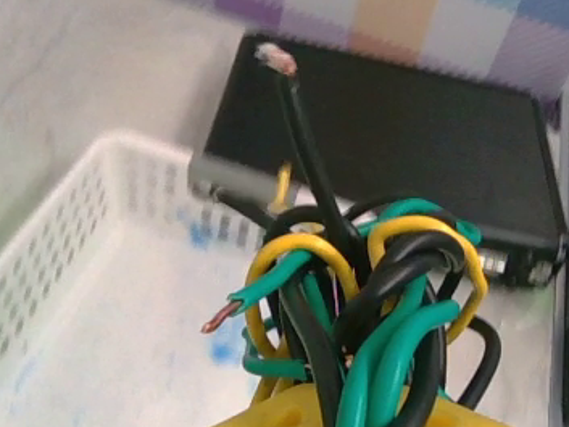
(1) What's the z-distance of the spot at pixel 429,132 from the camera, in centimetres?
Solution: Approx. 53.4 centimetres.
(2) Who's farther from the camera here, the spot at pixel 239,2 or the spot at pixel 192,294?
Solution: The spot at pixel 239,2.
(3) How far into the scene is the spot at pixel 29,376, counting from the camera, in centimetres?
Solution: Approx. 42.5 centimetres.
